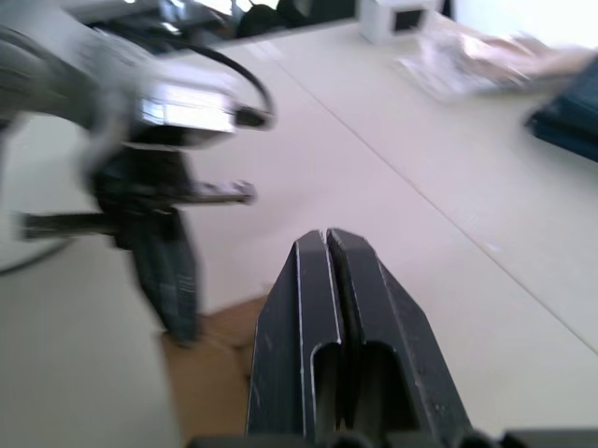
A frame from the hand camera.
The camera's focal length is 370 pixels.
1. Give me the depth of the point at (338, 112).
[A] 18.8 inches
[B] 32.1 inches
[A]
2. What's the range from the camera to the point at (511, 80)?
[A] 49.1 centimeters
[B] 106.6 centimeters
[A]
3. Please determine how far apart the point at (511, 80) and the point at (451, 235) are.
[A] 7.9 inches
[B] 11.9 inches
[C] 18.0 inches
[B]
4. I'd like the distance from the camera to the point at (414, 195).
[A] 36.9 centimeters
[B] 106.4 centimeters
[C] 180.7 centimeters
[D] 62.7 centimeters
[A]
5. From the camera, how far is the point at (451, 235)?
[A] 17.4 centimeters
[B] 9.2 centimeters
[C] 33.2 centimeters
[C]
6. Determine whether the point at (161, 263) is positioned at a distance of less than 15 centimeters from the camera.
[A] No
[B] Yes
[A]
